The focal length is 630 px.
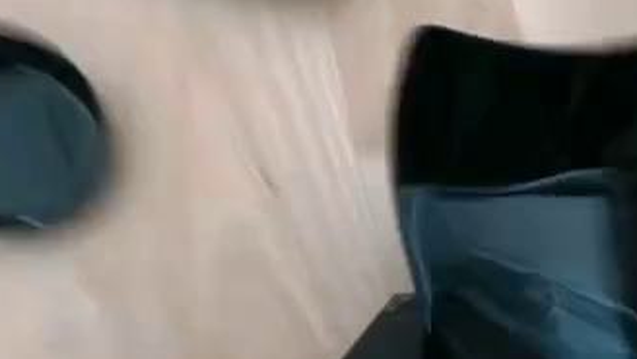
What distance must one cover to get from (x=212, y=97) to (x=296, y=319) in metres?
0.063

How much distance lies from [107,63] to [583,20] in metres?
0.129

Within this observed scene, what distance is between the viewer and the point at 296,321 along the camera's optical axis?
151mm

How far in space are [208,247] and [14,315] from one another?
0.169 ft

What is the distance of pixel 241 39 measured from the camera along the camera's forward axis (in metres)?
0.175

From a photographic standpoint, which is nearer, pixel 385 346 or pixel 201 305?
pixel 385 346

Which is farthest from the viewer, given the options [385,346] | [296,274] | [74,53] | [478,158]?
[74,53]

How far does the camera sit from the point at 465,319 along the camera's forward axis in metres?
0.090

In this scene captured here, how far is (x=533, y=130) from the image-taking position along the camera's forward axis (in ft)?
0.436

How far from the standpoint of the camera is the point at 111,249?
0.162 metres

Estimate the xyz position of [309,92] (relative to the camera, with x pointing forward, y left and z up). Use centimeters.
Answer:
(16.8, 0.2, 2.3)

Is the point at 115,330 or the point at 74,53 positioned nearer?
the point at 115,330

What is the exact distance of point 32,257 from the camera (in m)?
0.163

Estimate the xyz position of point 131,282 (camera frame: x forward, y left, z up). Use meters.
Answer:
(0.159, 0.047, -0.026)

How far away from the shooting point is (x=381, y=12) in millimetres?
172

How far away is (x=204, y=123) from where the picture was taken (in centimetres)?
16.9

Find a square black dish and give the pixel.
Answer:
(616, 235)

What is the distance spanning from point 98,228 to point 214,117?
0.135 feet
